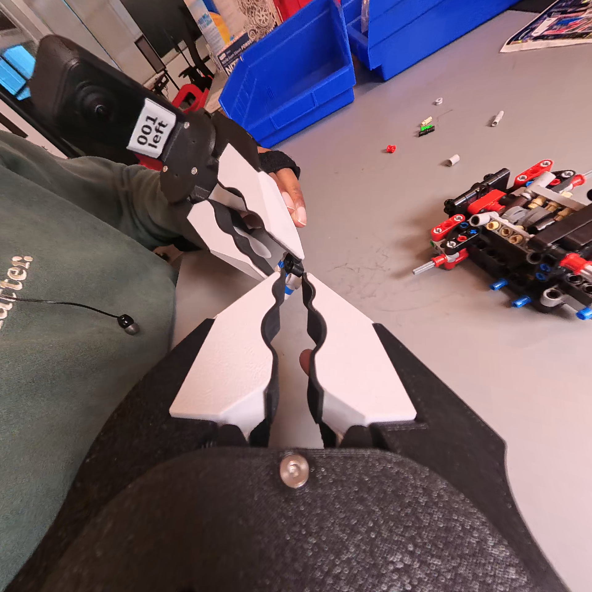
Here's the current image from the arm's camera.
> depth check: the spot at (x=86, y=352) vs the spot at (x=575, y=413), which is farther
the spot at (x=86, y=352)
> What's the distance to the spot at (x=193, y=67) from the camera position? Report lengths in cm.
340.5 cm
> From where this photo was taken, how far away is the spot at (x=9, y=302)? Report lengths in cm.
19.5 cm
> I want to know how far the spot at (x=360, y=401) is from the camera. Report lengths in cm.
6.7 cm
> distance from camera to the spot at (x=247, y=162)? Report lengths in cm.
17.2 cm
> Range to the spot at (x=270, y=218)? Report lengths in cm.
16.1 cm
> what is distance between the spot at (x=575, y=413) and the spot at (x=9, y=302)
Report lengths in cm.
37.2 cm
